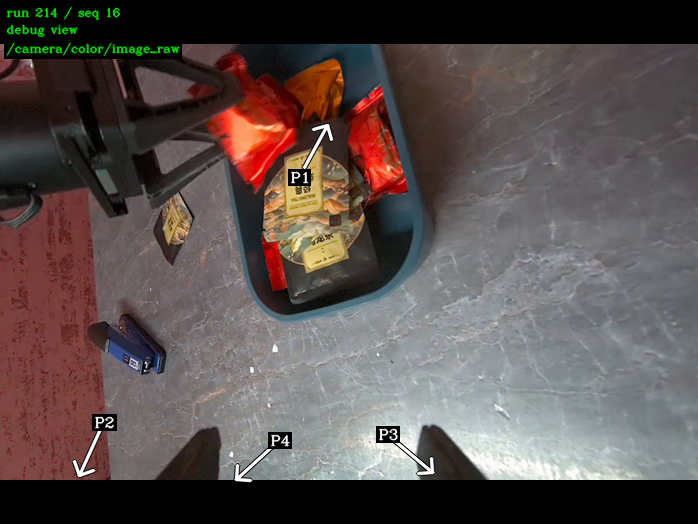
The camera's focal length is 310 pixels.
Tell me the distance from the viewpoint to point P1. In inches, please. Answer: about 9.9 inches
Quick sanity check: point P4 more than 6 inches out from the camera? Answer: yes
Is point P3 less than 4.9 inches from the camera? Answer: yes
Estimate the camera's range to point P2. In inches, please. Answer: about 22.5 inches
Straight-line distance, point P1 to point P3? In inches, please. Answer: about 9.1 inches
